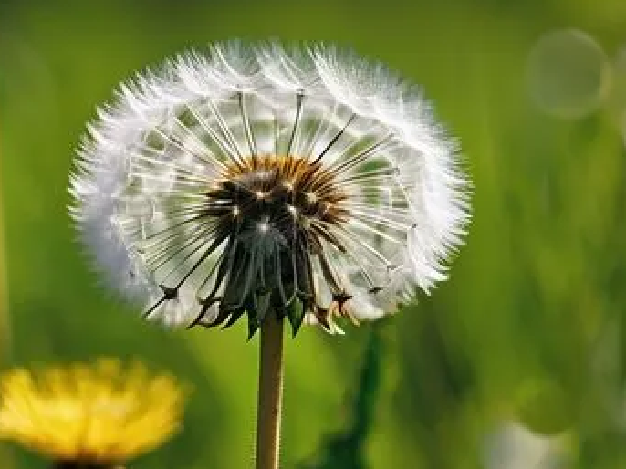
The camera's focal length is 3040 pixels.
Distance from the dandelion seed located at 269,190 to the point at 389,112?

28 millimeters

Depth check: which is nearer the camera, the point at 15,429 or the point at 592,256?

the point at 15,429

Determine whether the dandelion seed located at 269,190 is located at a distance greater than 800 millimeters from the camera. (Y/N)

N

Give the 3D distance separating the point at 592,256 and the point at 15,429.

201 millimeters

